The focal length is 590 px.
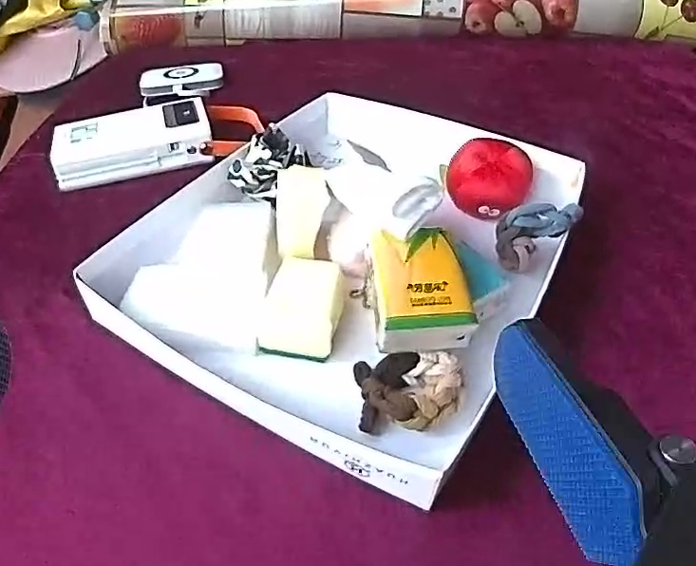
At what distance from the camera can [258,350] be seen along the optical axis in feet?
1.136

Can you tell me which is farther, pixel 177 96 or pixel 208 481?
pixel 177 96

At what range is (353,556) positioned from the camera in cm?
26.0

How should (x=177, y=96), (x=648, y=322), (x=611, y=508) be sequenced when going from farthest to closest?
(x=177, y=96), (x=648, y=322), (x=611, y=508)

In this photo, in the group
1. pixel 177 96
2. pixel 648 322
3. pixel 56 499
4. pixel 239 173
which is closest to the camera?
pixel 56 499

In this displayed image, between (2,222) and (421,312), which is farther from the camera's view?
(2,222)

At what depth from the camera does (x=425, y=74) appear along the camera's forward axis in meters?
0.638

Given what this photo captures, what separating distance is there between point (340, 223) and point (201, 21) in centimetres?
48.2

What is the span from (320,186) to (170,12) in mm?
489

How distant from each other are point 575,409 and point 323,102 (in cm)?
47.3

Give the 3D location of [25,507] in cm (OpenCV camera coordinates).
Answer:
(-16.2, 12.8, 26.1)

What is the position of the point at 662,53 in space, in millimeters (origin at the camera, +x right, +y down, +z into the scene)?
(451, -287, 685)

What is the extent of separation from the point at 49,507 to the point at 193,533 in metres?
0.078

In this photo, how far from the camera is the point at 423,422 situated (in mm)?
301

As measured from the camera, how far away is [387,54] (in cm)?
68.1

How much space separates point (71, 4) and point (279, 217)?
0.788 m

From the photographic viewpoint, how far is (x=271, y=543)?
0.263 metres

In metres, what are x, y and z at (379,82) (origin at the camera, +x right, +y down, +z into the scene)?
(0.039, -0.222, 0.627)

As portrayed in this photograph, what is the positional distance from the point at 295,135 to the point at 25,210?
0.248 metres

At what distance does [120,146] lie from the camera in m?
0.471

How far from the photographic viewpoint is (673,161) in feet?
1.649

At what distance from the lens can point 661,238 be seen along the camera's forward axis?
424 millimetres

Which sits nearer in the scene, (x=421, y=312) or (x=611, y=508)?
(x=611, y=508)
